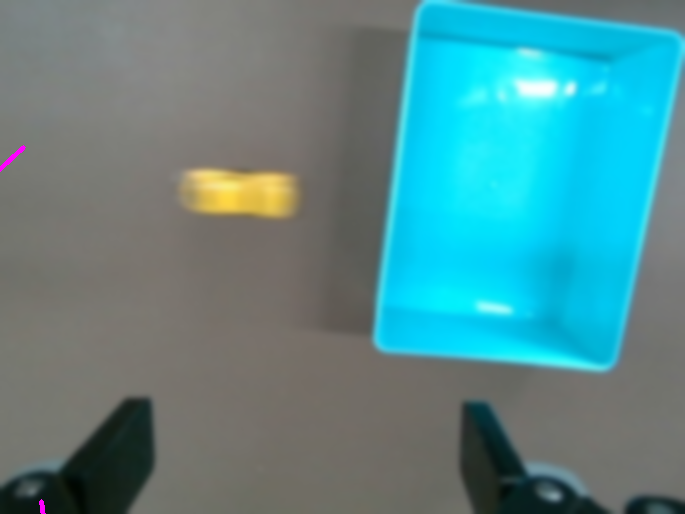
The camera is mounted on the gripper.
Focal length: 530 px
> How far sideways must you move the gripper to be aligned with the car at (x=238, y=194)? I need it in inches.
3.8 left
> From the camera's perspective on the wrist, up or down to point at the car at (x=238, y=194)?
up
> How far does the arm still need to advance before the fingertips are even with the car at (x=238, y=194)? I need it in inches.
15.3
